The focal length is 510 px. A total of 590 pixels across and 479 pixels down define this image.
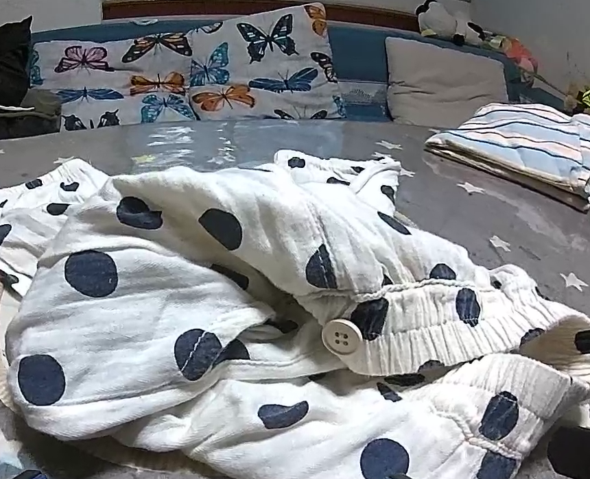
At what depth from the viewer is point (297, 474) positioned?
16.9 centimetres

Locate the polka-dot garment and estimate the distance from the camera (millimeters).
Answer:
[247, 310], 207 millimeters

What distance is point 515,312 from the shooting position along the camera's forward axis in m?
0.232

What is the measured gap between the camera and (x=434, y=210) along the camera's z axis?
434 mm

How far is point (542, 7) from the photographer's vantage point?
7.406 feet

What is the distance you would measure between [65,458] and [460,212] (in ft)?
1.238

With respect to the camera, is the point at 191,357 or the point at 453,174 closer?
the point at 191,357

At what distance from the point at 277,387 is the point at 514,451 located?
0.102 meters

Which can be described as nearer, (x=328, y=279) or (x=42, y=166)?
(x=328, y=279)

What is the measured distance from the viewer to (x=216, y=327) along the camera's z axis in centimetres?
19.2

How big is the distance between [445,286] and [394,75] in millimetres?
2075

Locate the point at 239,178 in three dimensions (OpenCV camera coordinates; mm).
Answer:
(-22, -25, 202)

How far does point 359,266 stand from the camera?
8.02 inches

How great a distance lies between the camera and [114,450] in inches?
7.12

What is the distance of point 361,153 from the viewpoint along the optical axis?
55.4cm

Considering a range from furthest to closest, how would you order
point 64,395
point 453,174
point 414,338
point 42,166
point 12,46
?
point 12,46 > point 453,174 > point 42,166 > point 414,338 > point 64,395

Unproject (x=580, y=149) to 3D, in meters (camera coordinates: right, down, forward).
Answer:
(0.343, -0.124, 0.539)

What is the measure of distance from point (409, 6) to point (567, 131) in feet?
8.145
